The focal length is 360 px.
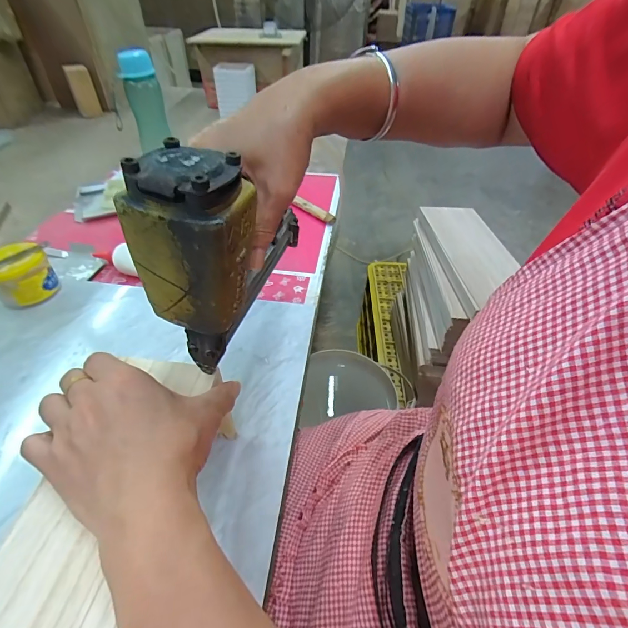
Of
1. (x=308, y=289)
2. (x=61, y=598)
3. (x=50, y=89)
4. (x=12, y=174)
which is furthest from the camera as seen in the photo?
(x=50, y=89)

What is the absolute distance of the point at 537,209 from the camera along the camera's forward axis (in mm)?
2110

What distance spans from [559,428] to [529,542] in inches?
1.78

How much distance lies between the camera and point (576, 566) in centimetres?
11.6

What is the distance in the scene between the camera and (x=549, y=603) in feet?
0.392

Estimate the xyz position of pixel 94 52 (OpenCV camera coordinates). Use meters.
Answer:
(-0.689, -0.823, 1.118)

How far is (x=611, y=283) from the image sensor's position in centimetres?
15.3

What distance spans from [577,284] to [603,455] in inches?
3.10

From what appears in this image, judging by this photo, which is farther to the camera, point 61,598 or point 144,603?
point 61,598

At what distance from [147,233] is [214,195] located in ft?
0.136

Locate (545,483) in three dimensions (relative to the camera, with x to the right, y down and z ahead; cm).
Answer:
(9.2, 6.7, 14.1)

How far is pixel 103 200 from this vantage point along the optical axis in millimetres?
763

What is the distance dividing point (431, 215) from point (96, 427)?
28.26 inches

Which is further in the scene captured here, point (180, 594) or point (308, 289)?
point (308, 289)

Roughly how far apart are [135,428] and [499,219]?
244.3 centimetres

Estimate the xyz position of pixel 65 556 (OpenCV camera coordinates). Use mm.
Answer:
(-142, 139, 205)

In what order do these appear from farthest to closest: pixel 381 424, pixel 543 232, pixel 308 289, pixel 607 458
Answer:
pixel 543 232
pixel 308 289
pixel 381 424
pixel 607 458

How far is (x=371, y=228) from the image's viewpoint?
2097 mm

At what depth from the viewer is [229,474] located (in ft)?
1.162

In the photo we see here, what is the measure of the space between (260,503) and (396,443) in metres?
0.148

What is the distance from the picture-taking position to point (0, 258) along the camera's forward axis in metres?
0.488

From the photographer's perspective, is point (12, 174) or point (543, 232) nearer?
point (12, 174)

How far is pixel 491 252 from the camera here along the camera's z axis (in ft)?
2.132
